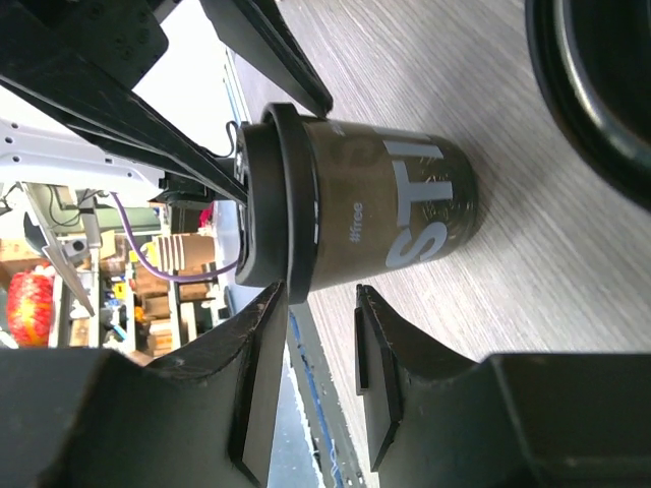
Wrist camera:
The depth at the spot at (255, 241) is 14.8cm.
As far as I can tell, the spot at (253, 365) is 8.2cm from the camera.
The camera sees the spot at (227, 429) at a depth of 6.3cm.
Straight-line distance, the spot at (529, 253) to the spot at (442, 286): 6.2cm.
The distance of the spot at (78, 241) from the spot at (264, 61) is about 95.8cm.
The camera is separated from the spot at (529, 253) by 17.1cm.
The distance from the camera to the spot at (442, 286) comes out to 22.6cm.
